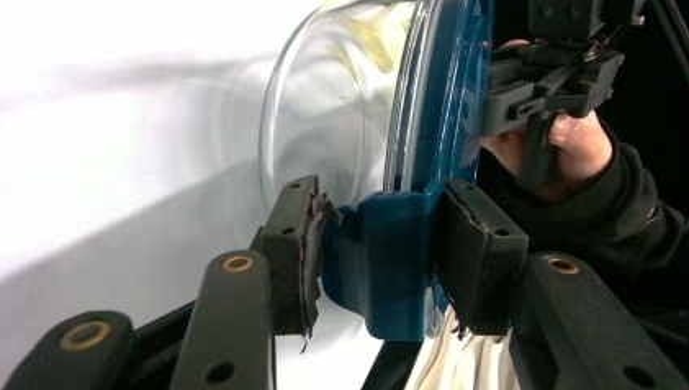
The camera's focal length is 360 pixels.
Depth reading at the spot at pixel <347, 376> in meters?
0.171
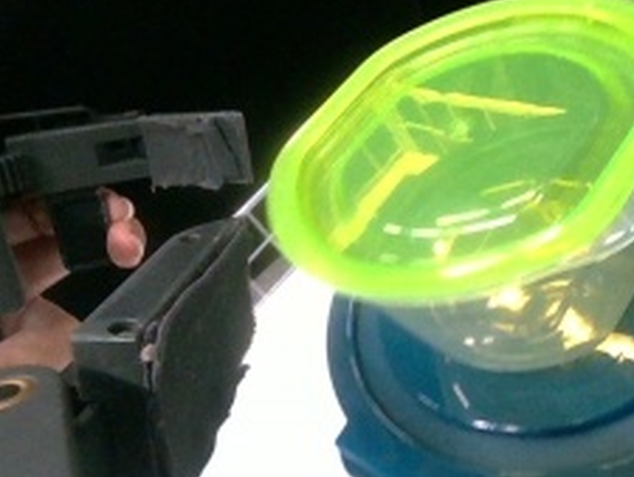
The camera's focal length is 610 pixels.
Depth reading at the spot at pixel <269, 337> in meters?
0.640
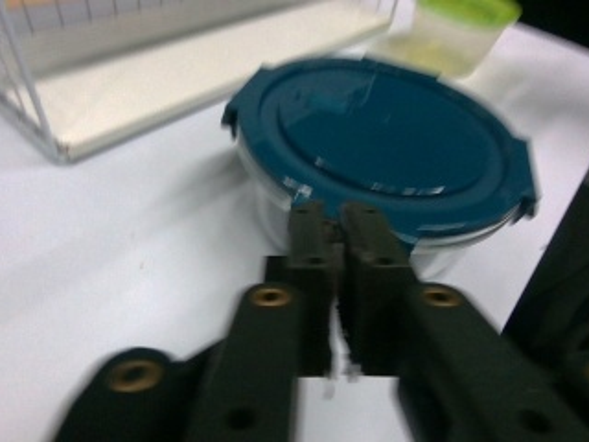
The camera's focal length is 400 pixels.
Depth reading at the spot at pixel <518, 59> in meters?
0.465
